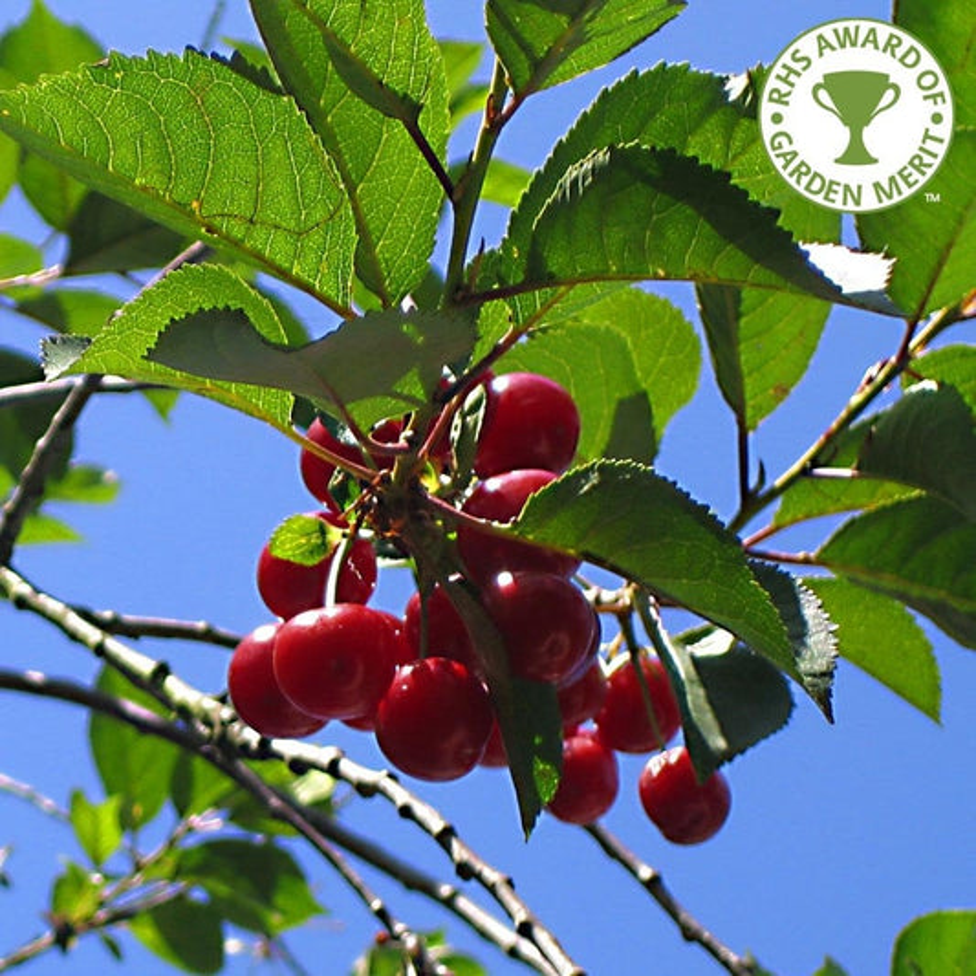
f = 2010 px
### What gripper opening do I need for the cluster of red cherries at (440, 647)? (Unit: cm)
about 9.0 centimeters

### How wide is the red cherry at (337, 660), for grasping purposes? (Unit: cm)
about 1.9 centimeters

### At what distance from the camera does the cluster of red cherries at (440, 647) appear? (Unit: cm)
about 34.7 centimeters

